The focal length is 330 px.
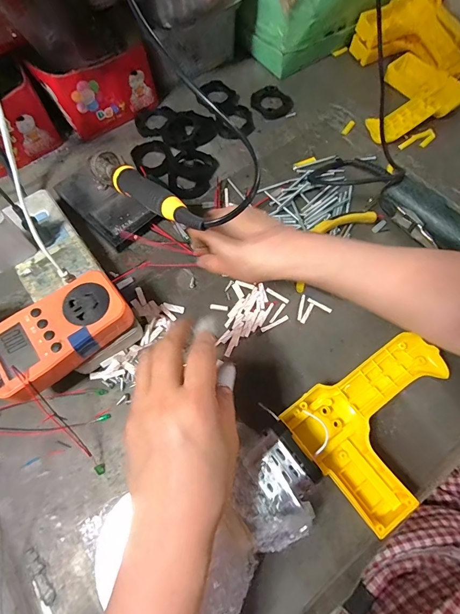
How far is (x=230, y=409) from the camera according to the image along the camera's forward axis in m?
0.238

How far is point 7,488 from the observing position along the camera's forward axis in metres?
0.303

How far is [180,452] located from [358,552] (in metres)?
0.205

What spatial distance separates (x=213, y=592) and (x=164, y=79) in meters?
0.599

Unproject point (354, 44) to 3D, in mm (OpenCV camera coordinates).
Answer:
(197, -413, 526)

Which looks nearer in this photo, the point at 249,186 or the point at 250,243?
the point at 250,243

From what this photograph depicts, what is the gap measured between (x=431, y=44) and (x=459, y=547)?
657mm

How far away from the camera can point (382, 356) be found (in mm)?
312

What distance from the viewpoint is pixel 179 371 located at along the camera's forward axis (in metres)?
0.219

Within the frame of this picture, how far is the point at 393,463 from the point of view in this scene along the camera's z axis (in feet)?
0.983

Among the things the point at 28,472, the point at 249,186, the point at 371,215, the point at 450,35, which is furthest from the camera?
the point at 450,35

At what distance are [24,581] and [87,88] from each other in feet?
1.720

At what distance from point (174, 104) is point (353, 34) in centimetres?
30.3

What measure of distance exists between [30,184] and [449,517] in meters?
0.628

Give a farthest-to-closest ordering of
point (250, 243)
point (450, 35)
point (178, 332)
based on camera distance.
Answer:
point (450, 35) → point (250, 243) → point (178, 332)

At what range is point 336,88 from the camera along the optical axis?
511 mm

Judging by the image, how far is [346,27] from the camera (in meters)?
0.511

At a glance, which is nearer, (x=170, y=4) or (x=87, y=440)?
(x=87, y=440)

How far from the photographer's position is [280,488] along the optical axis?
0.259 meters

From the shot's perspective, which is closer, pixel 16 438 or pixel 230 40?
pixel 16 438

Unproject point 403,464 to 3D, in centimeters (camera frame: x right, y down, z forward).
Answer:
(15.7, 14.3, 30.2)

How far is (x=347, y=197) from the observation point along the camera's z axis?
0.423 m

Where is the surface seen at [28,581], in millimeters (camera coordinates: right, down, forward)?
(-164, 223, 272)
